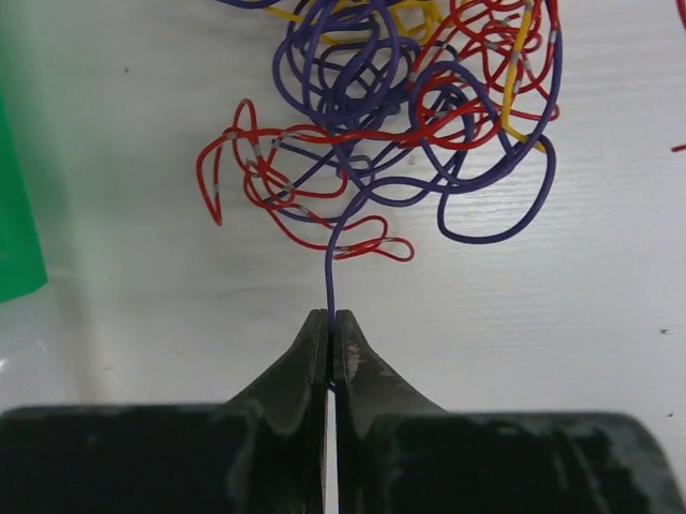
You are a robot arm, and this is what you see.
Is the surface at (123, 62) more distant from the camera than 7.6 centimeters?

yes

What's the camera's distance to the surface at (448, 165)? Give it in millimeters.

That's 157 millimeters.

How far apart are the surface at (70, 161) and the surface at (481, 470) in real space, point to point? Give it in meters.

Somewhere around 0.180 meters.

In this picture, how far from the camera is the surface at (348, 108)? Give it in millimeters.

About 143 millimeters from the camera.

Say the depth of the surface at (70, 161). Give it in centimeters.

16.6 centimeters or so.

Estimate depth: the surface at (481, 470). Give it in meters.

Somewhere near 0.031 meters.

